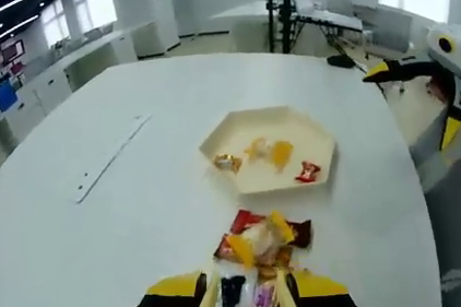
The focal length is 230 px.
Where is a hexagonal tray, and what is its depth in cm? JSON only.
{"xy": [278, 124], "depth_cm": 43.0}
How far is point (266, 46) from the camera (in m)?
2.326
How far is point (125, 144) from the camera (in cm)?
44.8
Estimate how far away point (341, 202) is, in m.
0.305
